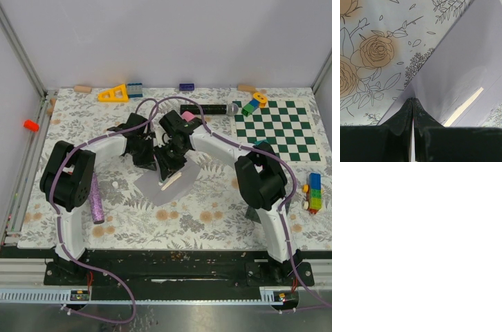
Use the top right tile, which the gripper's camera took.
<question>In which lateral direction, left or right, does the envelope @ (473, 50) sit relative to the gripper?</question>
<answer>The answer is right.</answer>
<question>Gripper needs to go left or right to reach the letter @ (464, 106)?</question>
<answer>Right, no doubt.</answer>
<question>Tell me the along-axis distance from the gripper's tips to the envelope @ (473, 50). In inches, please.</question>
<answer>1.6 in from the fingertips.</answer>
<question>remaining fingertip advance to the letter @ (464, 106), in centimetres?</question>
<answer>Close to 1.8 cm.</answer>
